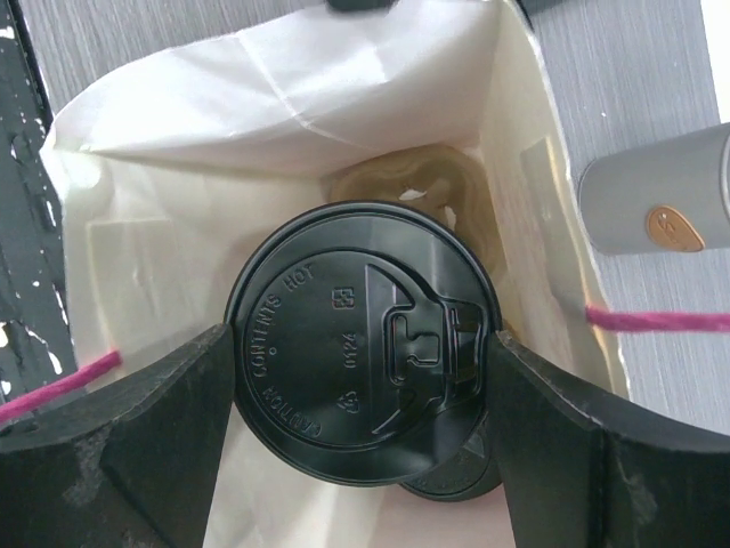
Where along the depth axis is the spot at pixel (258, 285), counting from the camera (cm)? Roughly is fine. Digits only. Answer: 14
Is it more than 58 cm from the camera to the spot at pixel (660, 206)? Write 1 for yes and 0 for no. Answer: 0
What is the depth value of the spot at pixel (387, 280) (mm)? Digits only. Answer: 143
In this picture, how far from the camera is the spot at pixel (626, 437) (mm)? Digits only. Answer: 68
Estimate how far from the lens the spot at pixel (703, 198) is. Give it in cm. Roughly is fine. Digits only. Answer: 38
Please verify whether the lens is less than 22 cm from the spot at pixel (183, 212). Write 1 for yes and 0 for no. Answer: 1
